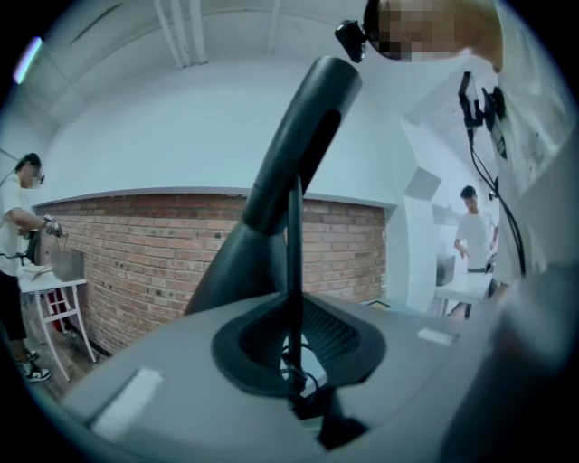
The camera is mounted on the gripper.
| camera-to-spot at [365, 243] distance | 86.3 centimeters |
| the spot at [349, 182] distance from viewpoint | 72.7 centimeters |
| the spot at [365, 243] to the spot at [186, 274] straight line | 111.9 centimeters |
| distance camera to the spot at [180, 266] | 62.7 centimeters |
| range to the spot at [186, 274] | 63.0 centimeters |
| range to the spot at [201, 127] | 59.0 centimeters |
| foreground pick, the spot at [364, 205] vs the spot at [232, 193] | The spot at [232, 193] |
